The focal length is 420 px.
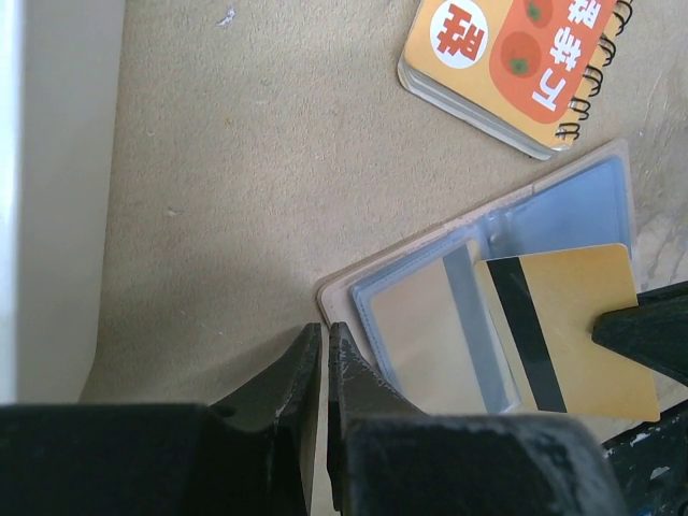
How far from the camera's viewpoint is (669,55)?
0.193m

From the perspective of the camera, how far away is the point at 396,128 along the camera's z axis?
0.498 feet

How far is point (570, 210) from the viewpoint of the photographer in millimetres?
187

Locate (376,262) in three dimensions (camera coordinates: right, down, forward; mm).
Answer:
(11, 0, 161)

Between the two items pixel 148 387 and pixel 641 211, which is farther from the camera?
pixel 641 211

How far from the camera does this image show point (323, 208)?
149mm

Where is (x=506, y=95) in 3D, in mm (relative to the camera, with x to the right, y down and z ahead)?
(58, -61, 152)

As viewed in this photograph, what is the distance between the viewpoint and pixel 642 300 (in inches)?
5.79

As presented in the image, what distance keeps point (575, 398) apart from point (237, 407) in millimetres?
159

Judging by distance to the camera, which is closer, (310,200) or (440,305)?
(310,200)

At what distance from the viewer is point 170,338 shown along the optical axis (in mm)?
140

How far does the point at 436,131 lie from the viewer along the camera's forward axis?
0.158 meters

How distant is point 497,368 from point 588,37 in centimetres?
14.0

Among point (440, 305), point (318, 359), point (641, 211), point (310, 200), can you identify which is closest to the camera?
point (318, 359)

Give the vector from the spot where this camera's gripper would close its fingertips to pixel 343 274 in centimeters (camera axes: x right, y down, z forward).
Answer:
(0.6, -2.0, 1.0)

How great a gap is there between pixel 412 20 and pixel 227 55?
0.214 feet

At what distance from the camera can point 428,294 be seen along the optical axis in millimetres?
169

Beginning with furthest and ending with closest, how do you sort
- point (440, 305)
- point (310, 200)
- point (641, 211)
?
point (641, 211), point (440, 305), point (310, 200)

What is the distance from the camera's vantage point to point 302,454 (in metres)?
0.080

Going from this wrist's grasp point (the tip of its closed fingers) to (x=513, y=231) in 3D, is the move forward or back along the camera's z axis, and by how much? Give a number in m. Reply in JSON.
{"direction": "forward", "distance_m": 0.030}

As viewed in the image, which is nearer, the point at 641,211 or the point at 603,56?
the point at 603,56

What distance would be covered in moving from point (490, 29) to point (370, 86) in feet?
0.154

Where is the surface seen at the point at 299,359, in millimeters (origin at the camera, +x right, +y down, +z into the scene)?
(-13, 25, 106)

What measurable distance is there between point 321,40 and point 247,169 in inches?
1.91

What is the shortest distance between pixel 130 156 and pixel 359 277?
0.283 ft

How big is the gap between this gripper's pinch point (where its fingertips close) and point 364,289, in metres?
0.023

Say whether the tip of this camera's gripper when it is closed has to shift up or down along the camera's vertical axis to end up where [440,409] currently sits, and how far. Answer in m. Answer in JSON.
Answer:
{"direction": "down", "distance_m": 0.040}
